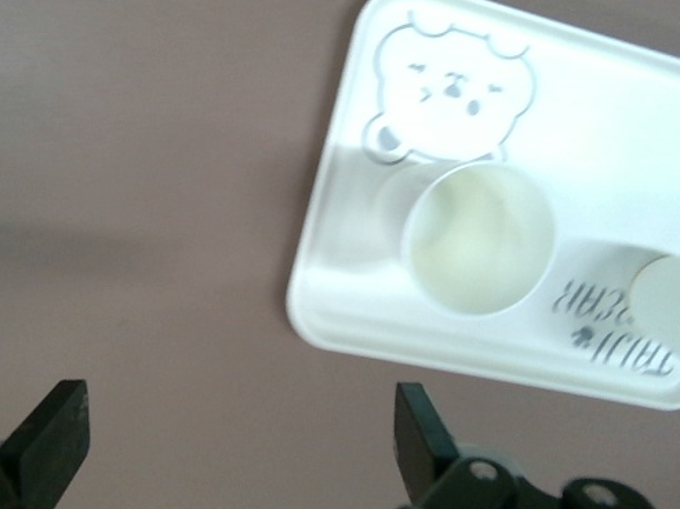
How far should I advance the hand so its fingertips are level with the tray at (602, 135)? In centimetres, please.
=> Approx. 17.9 cm.
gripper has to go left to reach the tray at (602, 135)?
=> No.
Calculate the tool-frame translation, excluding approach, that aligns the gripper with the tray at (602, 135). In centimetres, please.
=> Right: 21.6 cm, up: 9.4 cm.
